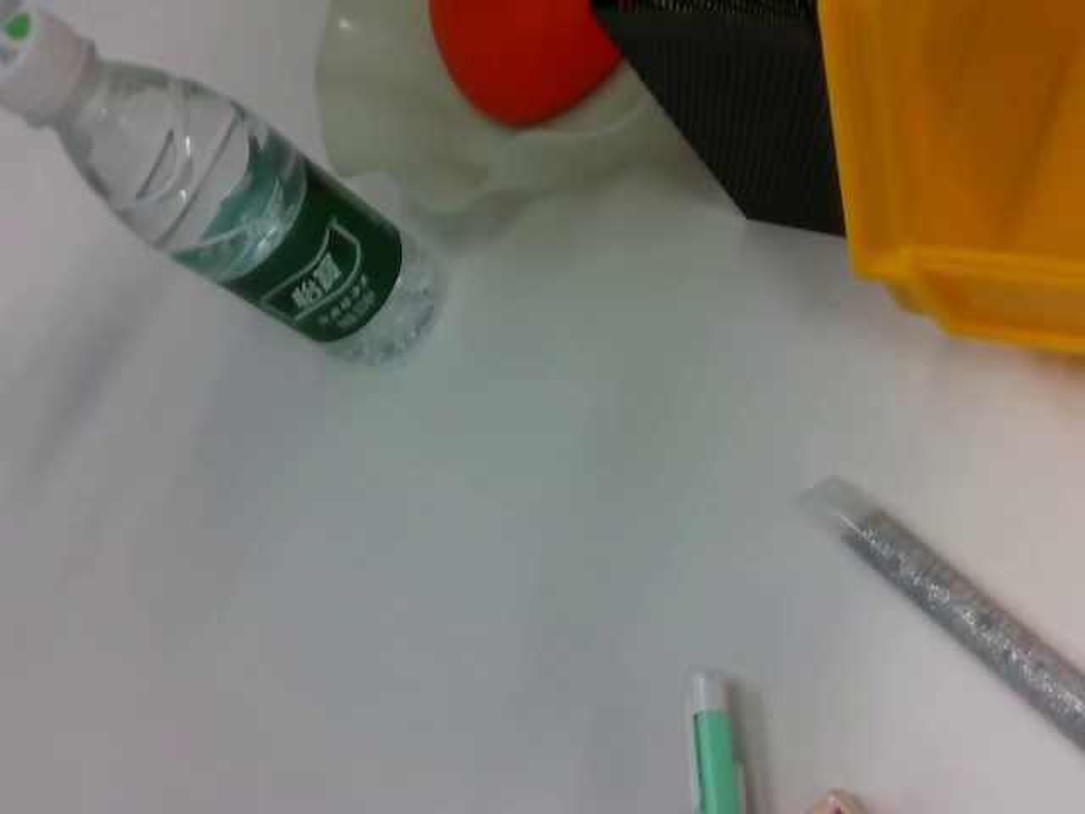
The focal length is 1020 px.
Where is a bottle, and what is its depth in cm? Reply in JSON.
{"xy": [194, 173], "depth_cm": 34.2}
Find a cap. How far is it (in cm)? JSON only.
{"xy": [43, 55], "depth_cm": 30.6}
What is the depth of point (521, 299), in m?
0.406
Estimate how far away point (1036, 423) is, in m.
0.282
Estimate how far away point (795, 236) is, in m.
0.347
